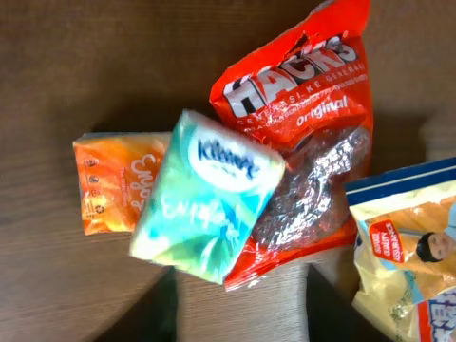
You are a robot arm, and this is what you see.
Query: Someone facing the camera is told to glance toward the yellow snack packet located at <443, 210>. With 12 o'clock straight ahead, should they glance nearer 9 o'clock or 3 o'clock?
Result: 9 o'clock
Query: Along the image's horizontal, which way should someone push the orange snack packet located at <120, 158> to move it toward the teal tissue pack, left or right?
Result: right
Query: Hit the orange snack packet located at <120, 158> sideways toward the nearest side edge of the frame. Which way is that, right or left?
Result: left
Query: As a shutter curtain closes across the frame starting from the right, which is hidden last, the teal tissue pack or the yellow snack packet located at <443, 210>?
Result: the teal tissue pack
